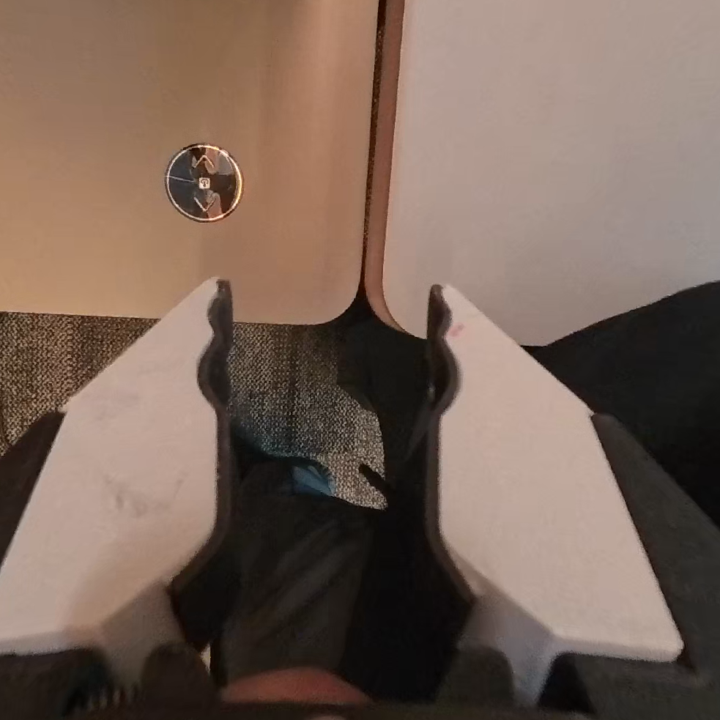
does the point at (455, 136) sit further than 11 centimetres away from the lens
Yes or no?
yes
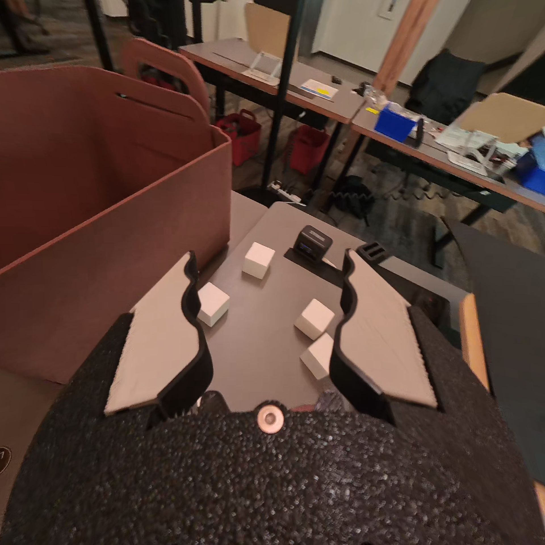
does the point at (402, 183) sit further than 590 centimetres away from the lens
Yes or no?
no
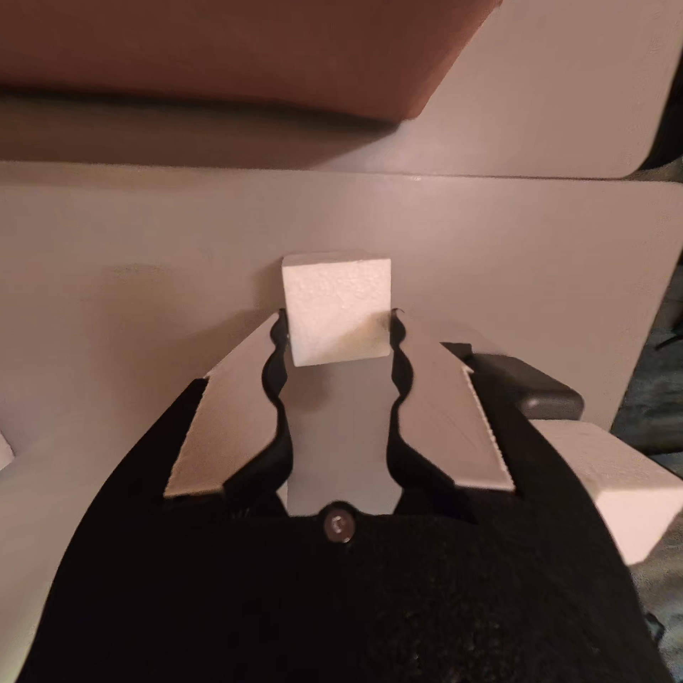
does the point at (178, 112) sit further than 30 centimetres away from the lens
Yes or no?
no
